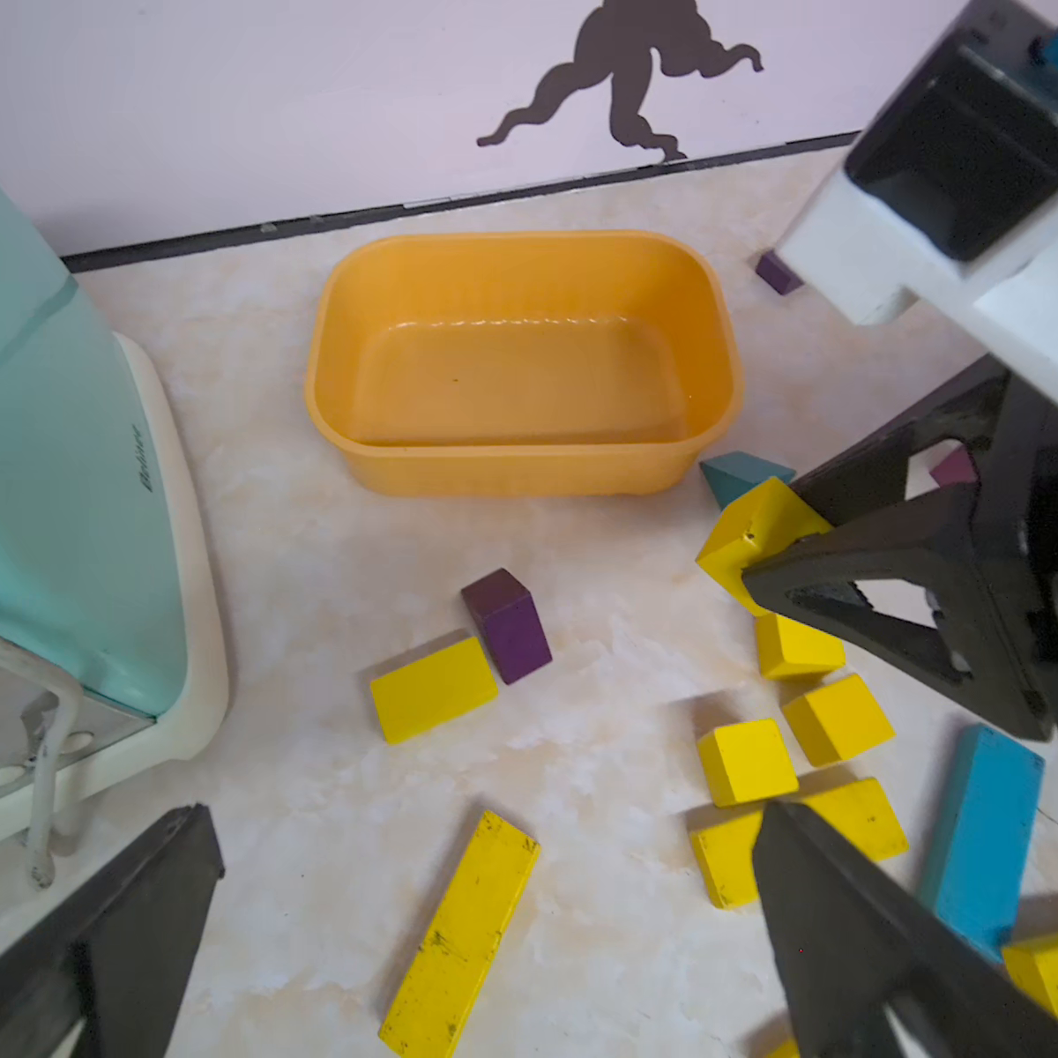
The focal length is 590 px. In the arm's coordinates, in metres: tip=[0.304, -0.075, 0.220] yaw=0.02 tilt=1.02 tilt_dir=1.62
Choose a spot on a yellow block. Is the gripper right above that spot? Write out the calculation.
Yellow block: at (476, 909)
Spot straight below the gripper: (499, 873)
Gap right in the image ≈ -0.010 m
Gap up in the image ≈ -0.012 m
Image right, in the arm's axes = (cos(yaw), sin(yaw)) = (cos(0.02), sin(0.02)) = (1.000, 0.020)
Image up, in the arm's axes = (-sin(yaw), cos(yaw)) = (-0.020, 1.000)
Move = gap right * image right + gap up * image up = -0.010 * (1.000, 0.020) + (-0.012) * (-0.020, 1.000) = (-0.010, -0.012) m
Goal = tip + move = (0.304, -0.075) + (-0.010, -0.012) = (0.294, -0.087) m
Distance to move = sqrt((-0.010)^2 + (-0.012)^2) = 0.016 m
Lined up (within 0.02 m)? 0.016 < 0.02, so yes
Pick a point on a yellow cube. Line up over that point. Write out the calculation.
Yellow cube: at (747, 762)
Spot straight below the gripper: (499, 873)
Gap right in the image ≈ 0.114 m
Gap up in the image ≈ 0.041 m
Image right, in the arm's axes = (cos(yaw), sin(yaw)) = (cos(0.02), sin(0.02)) = (1.000, 0.020)
Image up, in the arm's axes = (-sin(yaw), cos(yaw)) = (-0.020, 1.000)
Move = gap right * image right + gap up * image up = 0.114 * (1.000, 0.020) + 0.041 * (-0.020, 1.000) = (0.113, 0.043) m
Goal = tip + move = (0.304, -0.075) + (0.113, 0.043) = (0.417, -0.032) m
Distance to move = sqrt(0.113^2 + 0.043^2) = 0.121 m
Lined up before moving (within 0.02 m)? 0.121 >= 0.02, so no
